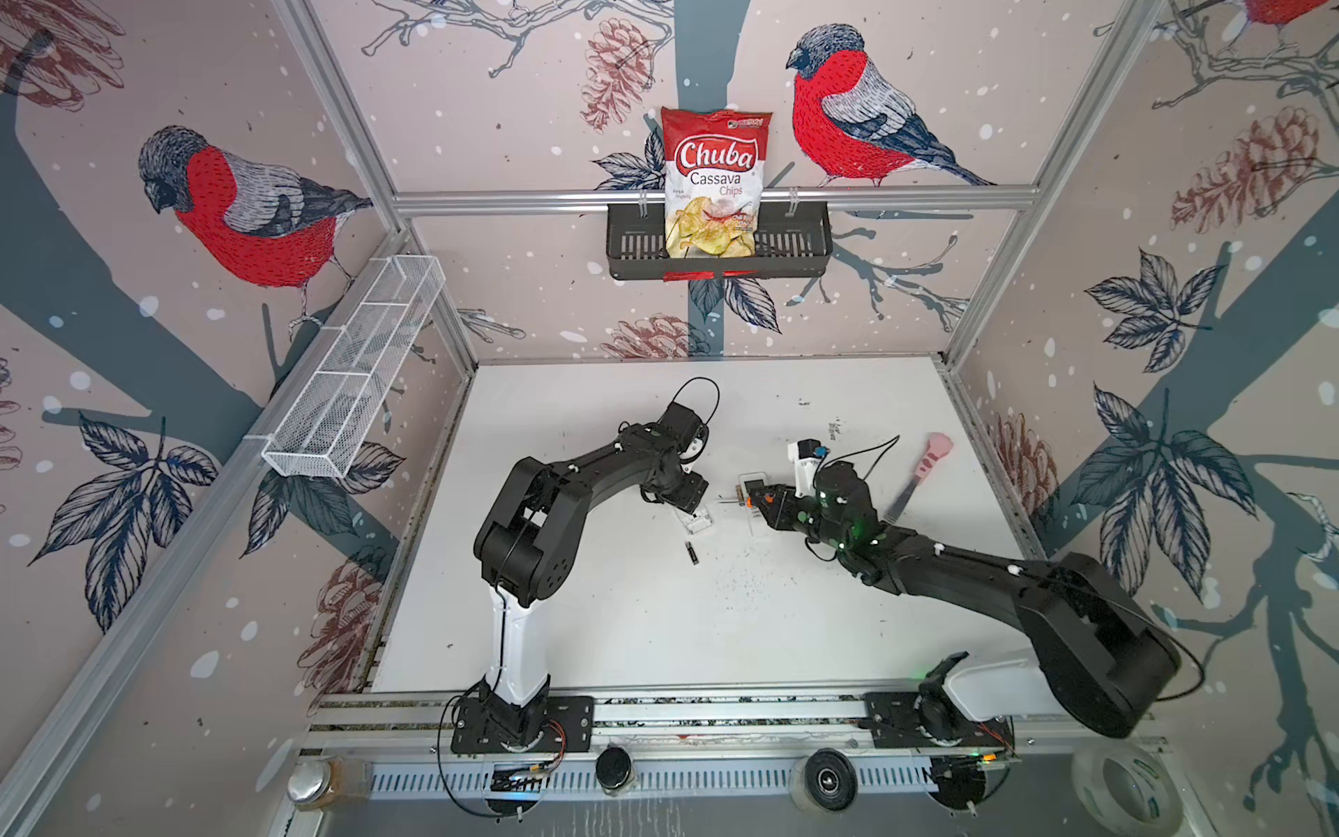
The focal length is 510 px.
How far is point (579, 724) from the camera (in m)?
0.741
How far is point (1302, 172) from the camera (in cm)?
54.3
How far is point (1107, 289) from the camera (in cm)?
80.3
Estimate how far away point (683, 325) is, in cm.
121.2
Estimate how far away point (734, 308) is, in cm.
118.6
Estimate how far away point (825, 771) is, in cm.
61.7
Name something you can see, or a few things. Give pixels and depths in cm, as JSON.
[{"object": "Chuba cassava chips bag", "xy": [713, 162], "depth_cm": 84.3}, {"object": "white wire mesh shelf", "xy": [320, 428], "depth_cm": 71.8}, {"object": "black round knob", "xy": [614, 771], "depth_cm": 62.3}, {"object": "glass jar with lid", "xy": [313, 782], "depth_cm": 61.1}, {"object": "clear tape roll", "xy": [1137, 791], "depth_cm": 69.8}]
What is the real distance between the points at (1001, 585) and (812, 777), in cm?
33.0
